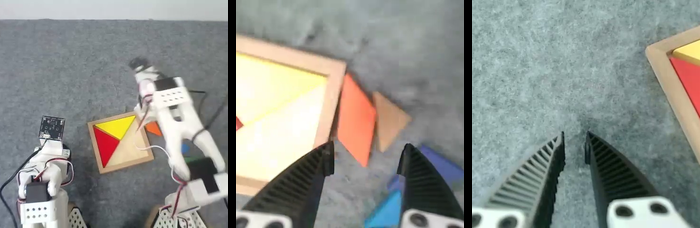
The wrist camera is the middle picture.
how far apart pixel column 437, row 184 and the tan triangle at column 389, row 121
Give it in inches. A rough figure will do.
about 3 inches
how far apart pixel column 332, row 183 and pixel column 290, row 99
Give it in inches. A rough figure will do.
about 3 inches
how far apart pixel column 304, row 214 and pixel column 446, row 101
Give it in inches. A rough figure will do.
about 5 inches
